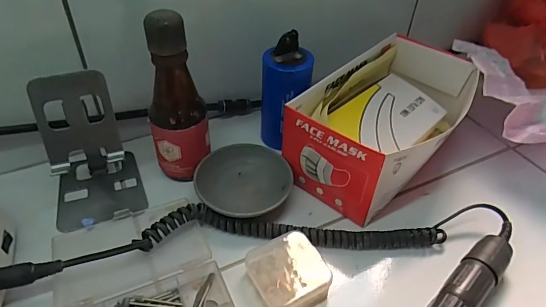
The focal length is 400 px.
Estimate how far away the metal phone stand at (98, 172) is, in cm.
34.3
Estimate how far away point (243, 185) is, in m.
0.367
